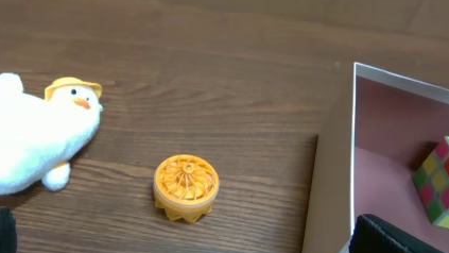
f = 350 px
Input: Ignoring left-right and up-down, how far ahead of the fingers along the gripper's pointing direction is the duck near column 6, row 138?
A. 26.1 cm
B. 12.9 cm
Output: B.
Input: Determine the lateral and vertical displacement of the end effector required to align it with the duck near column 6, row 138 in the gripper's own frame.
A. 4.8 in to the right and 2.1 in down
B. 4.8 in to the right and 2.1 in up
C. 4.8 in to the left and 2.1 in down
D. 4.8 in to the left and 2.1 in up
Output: C.
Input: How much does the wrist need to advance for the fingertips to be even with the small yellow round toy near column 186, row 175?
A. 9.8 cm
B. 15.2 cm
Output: B.
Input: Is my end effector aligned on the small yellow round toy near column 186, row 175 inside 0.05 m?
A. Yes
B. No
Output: B.
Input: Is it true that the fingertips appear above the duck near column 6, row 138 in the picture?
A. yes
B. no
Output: B.
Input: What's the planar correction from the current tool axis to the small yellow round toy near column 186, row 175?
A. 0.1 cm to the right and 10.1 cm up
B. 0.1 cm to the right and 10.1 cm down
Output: B.
